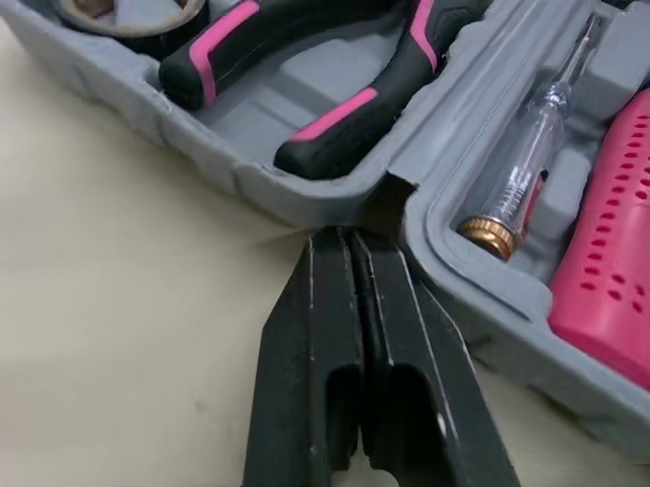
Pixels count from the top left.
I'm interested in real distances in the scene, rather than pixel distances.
How far is the point at (489, 348) located from the point at (479, 259)?
Answer:
about 2.0 cm
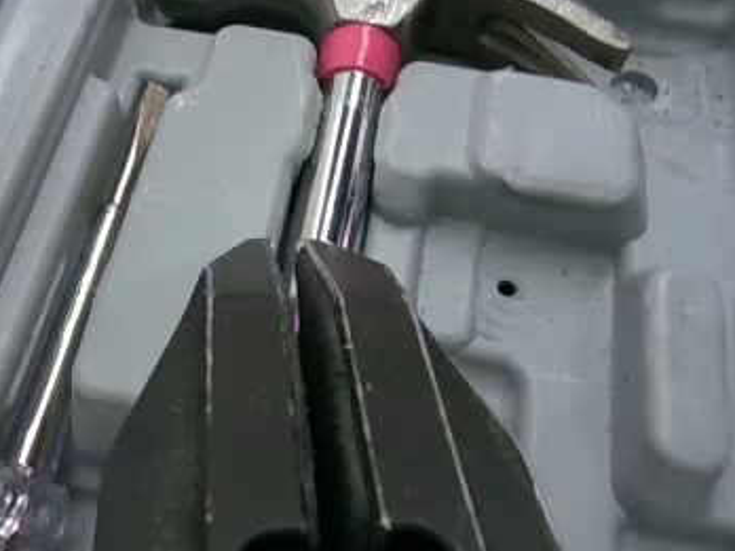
How far is the point at (110, 478) located from the point at (679, 226)?
Answer:
about 8.4 cm
